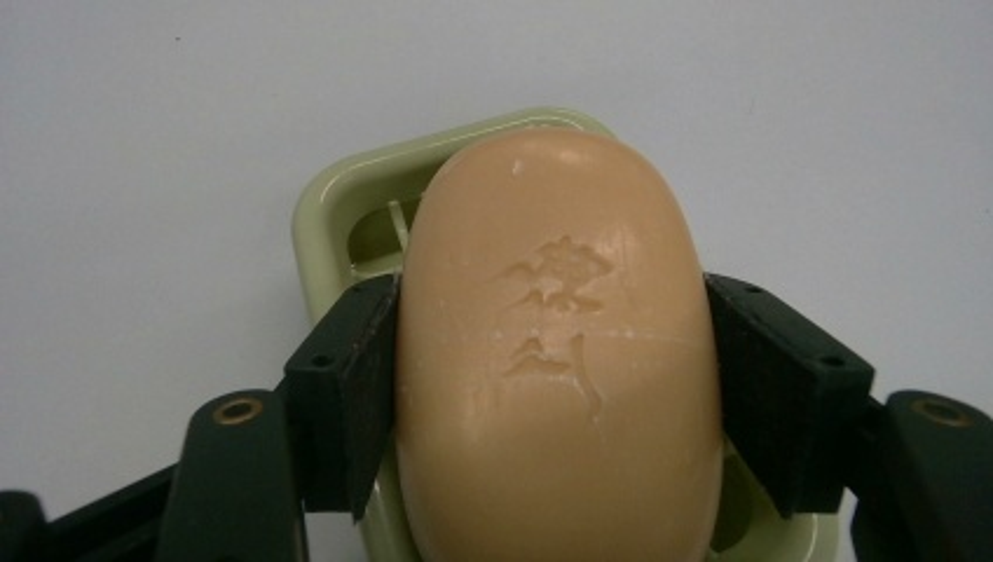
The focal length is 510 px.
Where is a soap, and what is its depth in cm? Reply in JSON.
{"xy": [560, 441], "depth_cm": 7.1}
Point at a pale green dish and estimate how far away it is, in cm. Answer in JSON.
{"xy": [357, 207], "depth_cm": 12.9}
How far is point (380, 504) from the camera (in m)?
0.080
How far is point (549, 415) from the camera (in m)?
0.072
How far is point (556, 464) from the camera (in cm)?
7.1
